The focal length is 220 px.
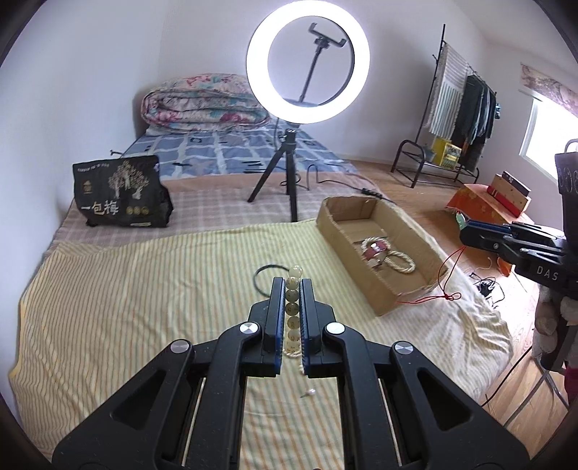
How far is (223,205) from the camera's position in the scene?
50.2 centimetres

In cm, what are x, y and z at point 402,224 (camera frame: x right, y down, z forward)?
(25.1, -0.8, 45.4)

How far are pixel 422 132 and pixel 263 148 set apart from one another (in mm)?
1802

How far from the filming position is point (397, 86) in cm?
163.8

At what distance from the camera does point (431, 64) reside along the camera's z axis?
150.6cm

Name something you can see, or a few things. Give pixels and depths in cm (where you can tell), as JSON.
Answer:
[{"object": "small stud", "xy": [309, 393], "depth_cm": 21.4}, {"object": "clothes rack", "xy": [455, 119], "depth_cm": 161.6}, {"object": "black snack bag", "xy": [121, 192], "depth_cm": 34.1}, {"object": "cream bead bracelet", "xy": [293, 307]}]

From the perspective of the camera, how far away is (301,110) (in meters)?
0.385

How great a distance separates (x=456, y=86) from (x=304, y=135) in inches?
68.57

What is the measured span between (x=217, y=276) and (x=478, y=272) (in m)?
1.409

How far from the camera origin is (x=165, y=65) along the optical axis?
40.64 inches

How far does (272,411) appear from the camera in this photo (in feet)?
0.627

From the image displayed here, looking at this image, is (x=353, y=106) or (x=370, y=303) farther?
(x=353, y=106)

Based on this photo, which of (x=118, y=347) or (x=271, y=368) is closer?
(x=271, y=368)

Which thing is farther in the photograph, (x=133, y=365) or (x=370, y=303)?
(x=370, y=303)

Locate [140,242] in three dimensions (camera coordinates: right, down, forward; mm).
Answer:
(-277, 27, 344)

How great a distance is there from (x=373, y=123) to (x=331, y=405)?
218.0 cm

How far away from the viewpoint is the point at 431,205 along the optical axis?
1578mm

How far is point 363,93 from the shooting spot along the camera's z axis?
1.637m
